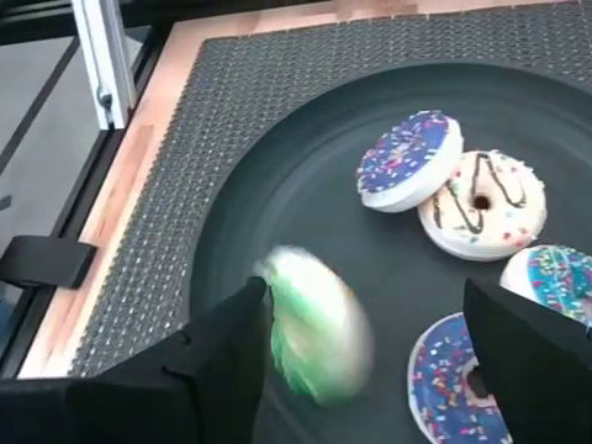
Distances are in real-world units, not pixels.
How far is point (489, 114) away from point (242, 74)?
14.7 cm

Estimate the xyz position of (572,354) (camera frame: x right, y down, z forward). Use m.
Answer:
(0.046, 0.022, 0.062)

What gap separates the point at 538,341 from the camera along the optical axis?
0.232ft

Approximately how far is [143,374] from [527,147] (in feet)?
0.541

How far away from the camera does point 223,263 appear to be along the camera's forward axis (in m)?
0.174

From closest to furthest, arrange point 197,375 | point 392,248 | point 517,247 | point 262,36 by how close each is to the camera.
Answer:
point 197,375
point 517,247
point 392,248
point 262,36

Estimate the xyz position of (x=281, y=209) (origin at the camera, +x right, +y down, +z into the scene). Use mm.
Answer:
(-6, -6, 186)

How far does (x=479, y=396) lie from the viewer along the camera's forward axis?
0.388 feet

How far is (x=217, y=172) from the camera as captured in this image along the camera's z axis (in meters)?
0.217

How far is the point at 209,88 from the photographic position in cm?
25.2

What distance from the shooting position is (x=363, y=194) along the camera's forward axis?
0.531ft

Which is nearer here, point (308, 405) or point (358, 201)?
point (308, 405)

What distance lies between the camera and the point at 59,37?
1.055ft

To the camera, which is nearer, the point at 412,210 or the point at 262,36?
the point at 412,210

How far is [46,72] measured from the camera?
1.021 ft

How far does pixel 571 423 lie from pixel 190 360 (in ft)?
0.210

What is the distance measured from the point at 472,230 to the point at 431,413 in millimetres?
63
